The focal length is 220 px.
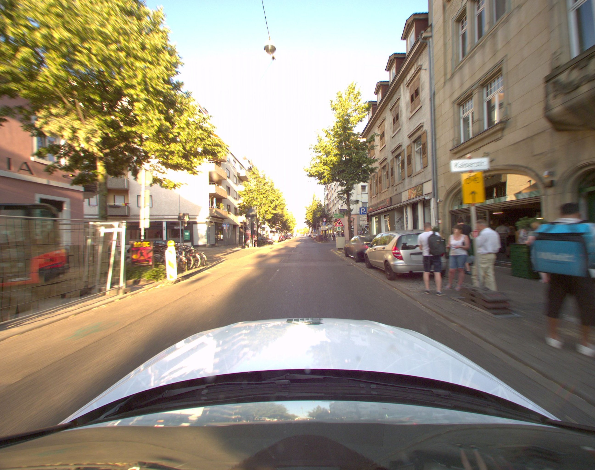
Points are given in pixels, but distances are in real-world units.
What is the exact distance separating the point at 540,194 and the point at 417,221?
27.0 feet

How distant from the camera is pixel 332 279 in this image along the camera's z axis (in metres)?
7.58

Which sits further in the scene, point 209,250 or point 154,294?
point 209,250

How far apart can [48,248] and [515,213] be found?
18.7 m

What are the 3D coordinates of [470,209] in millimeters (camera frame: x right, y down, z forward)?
(7557, -1077, 9943)

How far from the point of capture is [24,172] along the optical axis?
9811 millimetres

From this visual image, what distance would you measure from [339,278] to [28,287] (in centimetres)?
831

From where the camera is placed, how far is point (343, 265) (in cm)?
1109

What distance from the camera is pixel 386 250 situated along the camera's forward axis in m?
7.19

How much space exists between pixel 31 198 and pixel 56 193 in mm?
1149

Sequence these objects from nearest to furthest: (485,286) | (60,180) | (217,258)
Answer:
(485,286), (60,180), (217,258)

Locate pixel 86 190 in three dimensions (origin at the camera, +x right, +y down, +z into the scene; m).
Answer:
(-12.45, -2.45, 12.90)

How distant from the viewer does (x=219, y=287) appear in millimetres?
6791

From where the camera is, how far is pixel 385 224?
66.3 feet

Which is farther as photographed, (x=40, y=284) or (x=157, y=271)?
(x=157, y=271)

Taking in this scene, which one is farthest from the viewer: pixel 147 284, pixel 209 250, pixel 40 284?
pixel 209 250

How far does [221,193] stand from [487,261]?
30663 mm

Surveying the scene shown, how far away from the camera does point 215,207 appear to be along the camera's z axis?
1194 inches

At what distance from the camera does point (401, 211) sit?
17.3 metres

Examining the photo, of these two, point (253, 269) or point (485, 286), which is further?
point (253, 269)

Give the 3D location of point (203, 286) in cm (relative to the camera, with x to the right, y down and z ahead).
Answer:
(-304, 163, 692)

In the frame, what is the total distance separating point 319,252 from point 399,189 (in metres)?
7.95

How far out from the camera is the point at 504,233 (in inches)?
387
